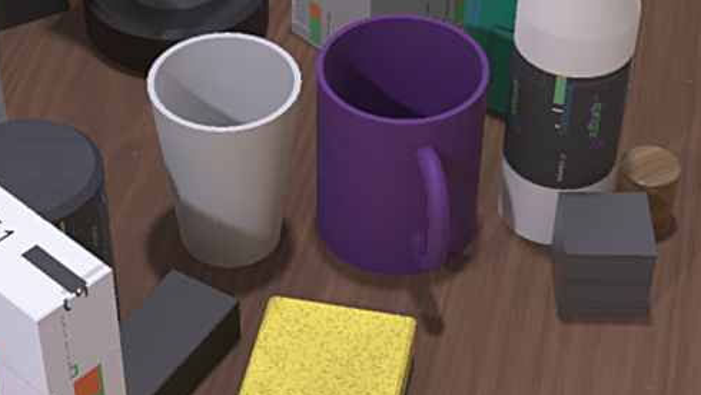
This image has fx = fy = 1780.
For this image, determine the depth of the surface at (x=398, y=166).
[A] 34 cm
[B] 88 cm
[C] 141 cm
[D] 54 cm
[B]

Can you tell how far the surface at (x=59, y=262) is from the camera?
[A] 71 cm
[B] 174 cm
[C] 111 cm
[A]

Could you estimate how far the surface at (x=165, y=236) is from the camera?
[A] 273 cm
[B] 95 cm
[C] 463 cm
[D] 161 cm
[B]

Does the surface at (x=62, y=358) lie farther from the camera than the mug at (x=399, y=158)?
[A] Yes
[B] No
[B]

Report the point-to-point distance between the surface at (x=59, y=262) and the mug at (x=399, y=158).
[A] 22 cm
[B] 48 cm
[A]

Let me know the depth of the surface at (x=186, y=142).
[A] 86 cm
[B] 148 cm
[A]

